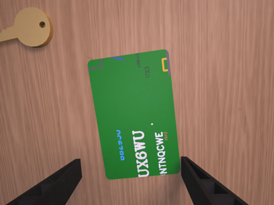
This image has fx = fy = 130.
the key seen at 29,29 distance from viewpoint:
0.081 metres
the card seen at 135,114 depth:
0.086 metres
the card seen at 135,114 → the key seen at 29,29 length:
0.088 metres
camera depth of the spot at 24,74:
0.087 metres
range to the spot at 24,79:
0.087 metres
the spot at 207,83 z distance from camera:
0.082 metres
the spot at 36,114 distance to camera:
0.090 metres
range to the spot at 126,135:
0.087 metres
